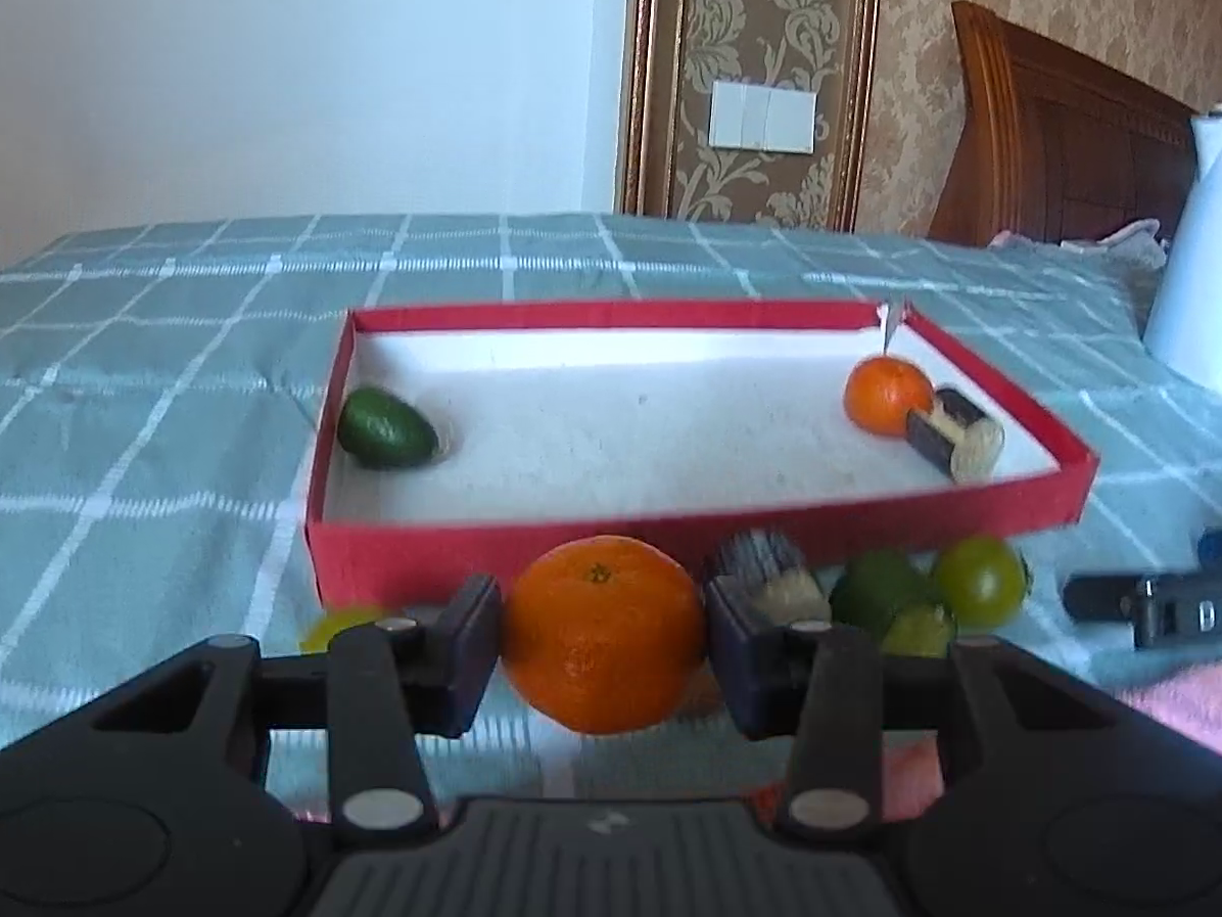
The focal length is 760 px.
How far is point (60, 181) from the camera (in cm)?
71.8
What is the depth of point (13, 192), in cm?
69.4
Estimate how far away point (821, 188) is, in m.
1.072
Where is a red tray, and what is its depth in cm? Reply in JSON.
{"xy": [675, 425], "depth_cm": 35.2}
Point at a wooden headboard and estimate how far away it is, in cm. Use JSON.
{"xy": [1067, 148], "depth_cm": 120.4}
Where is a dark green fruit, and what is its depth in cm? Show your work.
Pixel: (380, 429)
Opposite edges: (342, 409), (429, 460)
Size in the image = sqrt((429 - 342)^2 + (460 - 409)^2) = 101 px
Actual size: about 4.0 cm
Depth = focal length * actual size / size in the image = 760 * 4.0 / 101 = 30.1 cm
